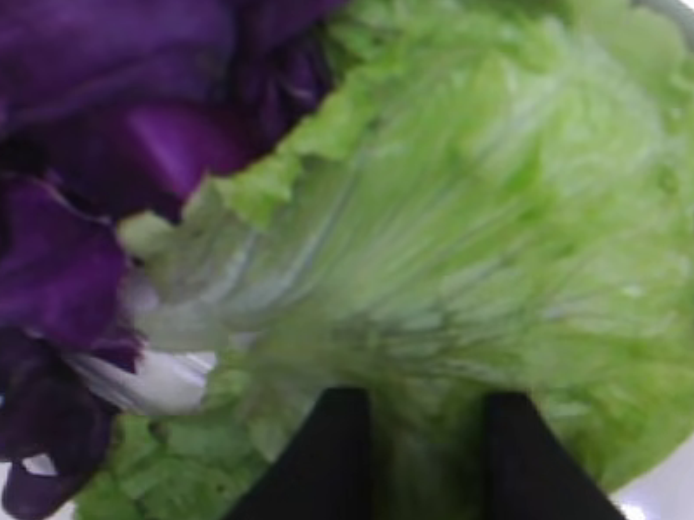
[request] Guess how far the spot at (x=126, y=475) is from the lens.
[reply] 151 mm
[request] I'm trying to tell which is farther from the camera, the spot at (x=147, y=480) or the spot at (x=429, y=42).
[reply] the spot at (x=147, y=480)
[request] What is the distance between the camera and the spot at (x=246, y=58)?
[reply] 111 mm
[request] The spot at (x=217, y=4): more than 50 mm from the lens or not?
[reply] yes
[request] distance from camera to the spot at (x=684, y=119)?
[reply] 101 mm
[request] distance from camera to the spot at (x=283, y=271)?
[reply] 114 mm
